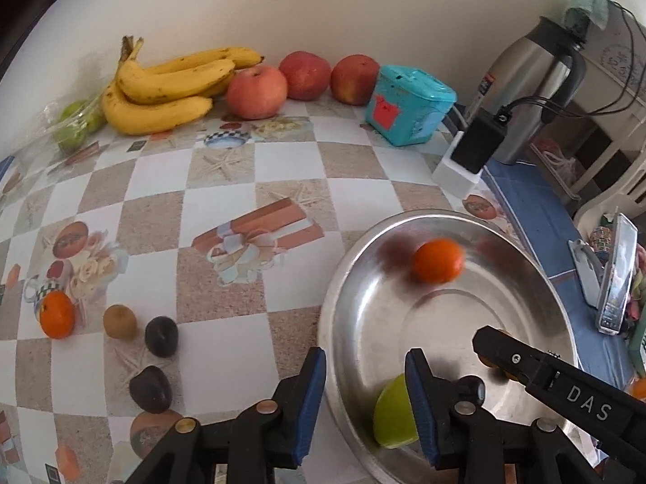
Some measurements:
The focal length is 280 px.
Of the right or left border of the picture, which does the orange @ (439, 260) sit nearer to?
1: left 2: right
2: right
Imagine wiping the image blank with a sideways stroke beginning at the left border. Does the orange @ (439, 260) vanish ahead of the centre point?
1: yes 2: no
2: no
